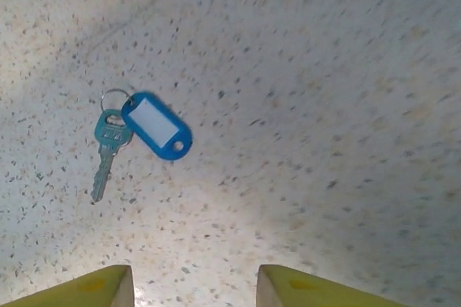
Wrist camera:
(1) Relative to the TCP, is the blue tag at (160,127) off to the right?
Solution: no
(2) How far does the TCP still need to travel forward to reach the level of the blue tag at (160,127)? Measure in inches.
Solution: Around 5 in to go.
